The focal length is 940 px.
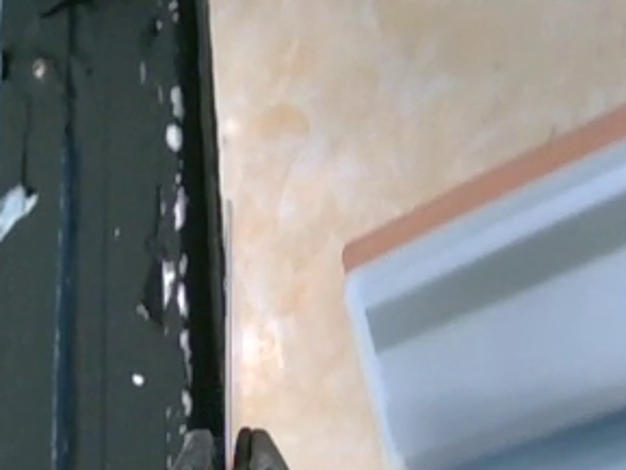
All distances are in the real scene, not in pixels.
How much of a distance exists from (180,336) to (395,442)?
0.346 ft

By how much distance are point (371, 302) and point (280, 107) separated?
10.1 cm

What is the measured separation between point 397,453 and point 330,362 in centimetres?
4.6

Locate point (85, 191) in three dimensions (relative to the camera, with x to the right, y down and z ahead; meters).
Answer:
(-0.094, -0.017, 0.382)

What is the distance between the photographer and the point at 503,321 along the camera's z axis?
233 mm

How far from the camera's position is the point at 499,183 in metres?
0.265

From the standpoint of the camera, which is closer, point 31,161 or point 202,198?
point 202,198

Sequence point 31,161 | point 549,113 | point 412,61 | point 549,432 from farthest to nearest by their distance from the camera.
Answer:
1. point 31,161
2. point 412,61
3. point 549,113
4. point 549,432

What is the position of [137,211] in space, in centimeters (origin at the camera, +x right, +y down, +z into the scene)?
(-6.8, -0.9, 35.9)

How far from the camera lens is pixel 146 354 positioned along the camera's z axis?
0.327 m

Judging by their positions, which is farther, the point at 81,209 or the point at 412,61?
the point at 81,209

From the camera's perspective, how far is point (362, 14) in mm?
324

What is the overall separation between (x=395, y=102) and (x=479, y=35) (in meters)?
0.032

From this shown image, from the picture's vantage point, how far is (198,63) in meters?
0.379

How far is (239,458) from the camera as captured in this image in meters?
0.126

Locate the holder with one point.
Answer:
(579,317)

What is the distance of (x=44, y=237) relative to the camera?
14.99 inches

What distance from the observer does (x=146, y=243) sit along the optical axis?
0.348 metres
